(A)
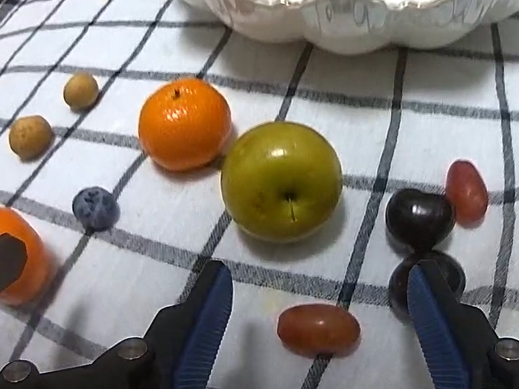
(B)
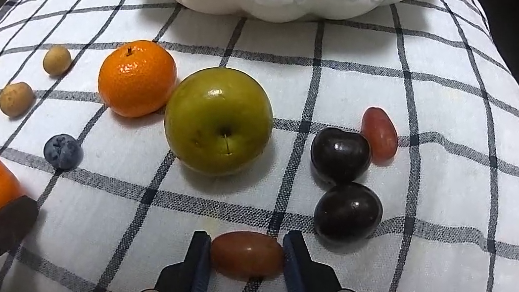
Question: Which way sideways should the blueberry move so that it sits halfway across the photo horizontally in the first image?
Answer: Right.

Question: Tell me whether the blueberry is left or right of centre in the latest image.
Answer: Left.

